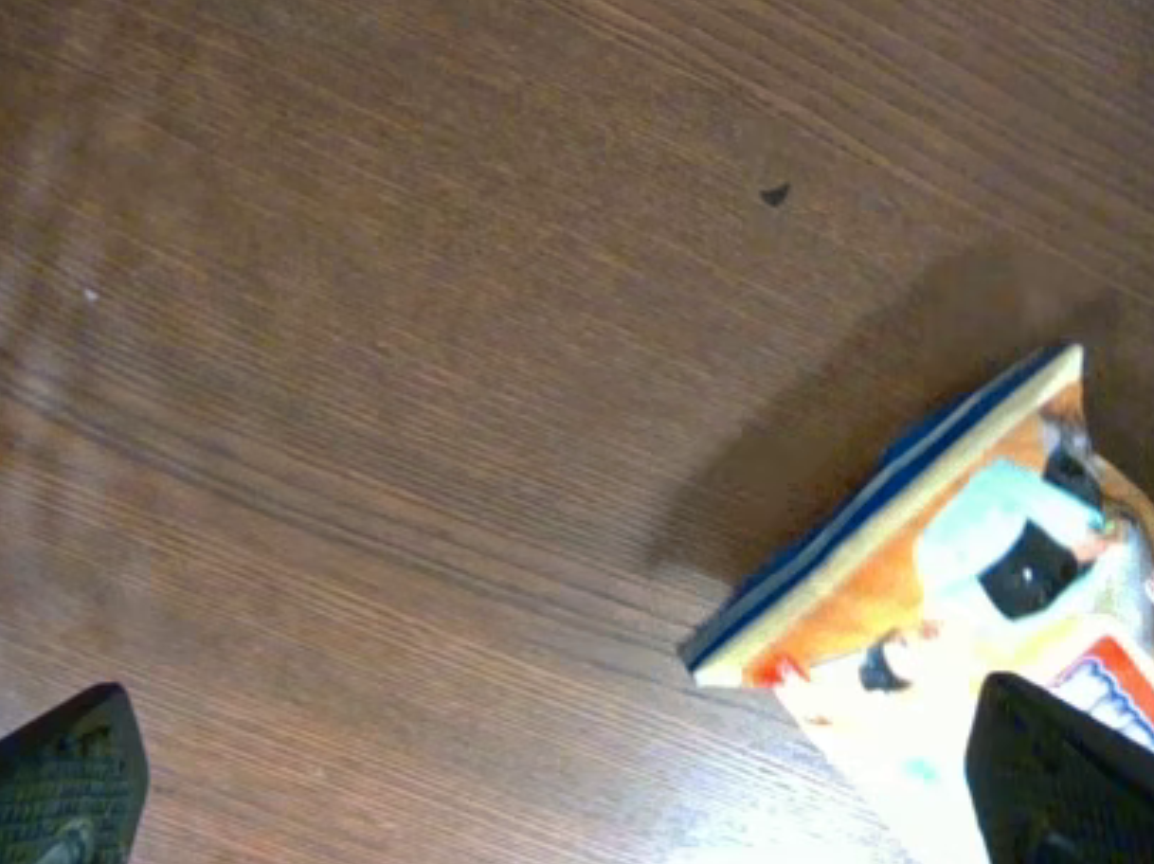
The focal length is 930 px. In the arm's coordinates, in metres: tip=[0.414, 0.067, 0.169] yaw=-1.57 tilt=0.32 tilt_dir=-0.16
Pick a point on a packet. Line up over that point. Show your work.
Packet: pixel (999, 561)
Going straight down, the gripper lands at: (529, 432)
Offset right in the image ≈ 0.123 m
Offset up in the image ≈ -0.027 m
Image right, in the arm's axes = (cos(yaw), sin(yaw)) = (cos(-1.57), sin(-1.57)) = (0.001, -1.000)
Image up, in the arm's axes = (-sin(yaw), cos(yaw)) = (1.000, 0.001)
Move = offset right × image right + offset up × image up = 0.123 × (0.001, -1.000) + (-0.027) × (1.000, 0.001) = (-0.027, -0.123) m
Target = tip + move = (0.414, 0.067) + (-0.027, -0.123) = (0.387, -0.056) m
Length of the move = √((-0.027)² + (-0.123)²) = 0.126 m
Already lined up (within 0.02 m)? 0.126 ≥ 0.02, so no
